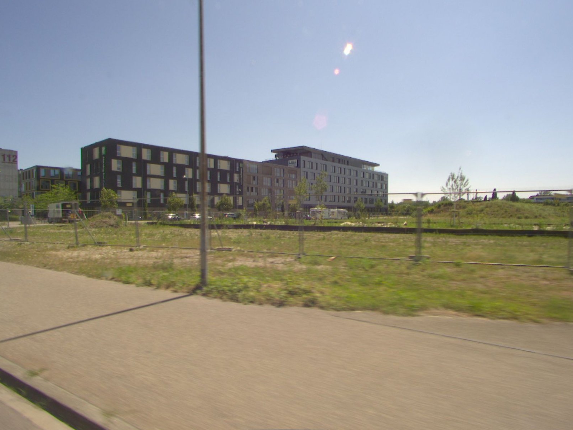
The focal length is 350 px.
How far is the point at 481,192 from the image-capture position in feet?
29.8

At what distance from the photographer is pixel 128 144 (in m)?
74.0

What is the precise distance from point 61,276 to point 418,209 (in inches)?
359

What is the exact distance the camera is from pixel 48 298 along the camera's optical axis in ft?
20.1

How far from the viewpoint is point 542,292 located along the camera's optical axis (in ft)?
21.6

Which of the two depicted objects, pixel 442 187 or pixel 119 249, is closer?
pixel 119 249

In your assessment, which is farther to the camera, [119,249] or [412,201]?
[119,249]

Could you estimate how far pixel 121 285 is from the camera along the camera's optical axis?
7259 millimetres

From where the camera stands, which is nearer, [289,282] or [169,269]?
[289,282]

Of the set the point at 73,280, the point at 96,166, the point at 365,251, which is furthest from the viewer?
the point at 96,166

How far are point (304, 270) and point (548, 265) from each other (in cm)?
671

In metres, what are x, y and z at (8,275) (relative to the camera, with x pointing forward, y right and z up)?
(8.41, -6.68, -1.40)

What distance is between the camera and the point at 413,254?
40.2 ft

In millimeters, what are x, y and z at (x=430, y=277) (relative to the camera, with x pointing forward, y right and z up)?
(7871, 3226, -1350)

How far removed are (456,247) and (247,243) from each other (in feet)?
32.6

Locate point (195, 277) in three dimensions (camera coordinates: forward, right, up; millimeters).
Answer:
(7149, -1853, -1229)

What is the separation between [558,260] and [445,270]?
3647mm

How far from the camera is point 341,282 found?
6.86 metres

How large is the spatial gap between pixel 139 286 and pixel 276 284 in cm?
277

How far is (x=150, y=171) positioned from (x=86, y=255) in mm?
70309

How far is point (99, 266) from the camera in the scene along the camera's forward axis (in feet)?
30.3

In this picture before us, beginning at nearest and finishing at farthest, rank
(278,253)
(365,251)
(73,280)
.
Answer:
(73,280) → (278,253) → (365,251)

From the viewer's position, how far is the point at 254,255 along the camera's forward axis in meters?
11.7
